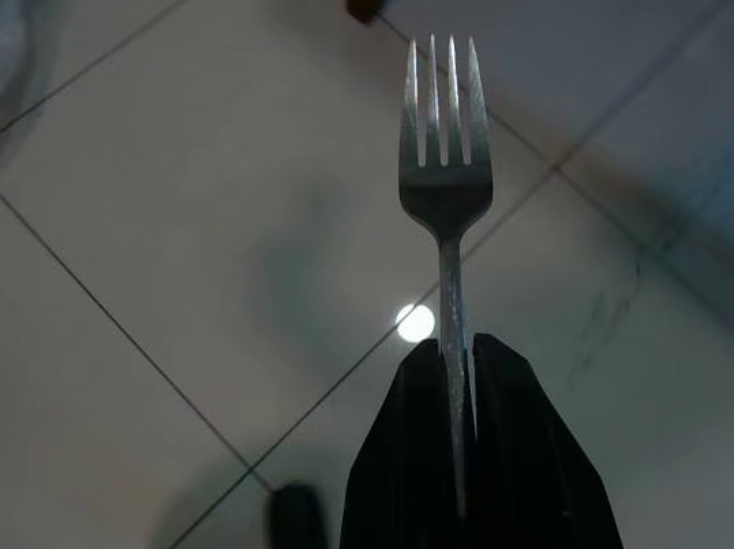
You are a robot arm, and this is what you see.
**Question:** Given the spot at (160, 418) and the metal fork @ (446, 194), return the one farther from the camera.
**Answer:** The spot at (160, 418) is the more distant one.

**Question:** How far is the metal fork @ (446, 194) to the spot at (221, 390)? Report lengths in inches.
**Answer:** 25.3 inches

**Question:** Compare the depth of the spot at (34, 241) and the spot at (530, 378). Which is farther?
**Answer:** The spot at (34, 241) sits farther back.

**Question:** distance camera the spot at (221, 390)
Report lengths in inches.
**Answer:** Its depth is about 28.2 inches.

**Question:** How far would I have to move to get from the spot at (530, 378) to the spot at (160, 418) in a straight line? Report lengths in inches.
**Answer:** Roughly 27.5 inches.

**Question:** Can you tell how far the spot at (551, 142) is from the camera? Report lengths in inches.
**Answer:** Somewhere near 32.7 inches.

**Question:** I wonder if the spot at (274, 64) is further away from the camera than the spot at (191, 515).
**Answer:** Yes

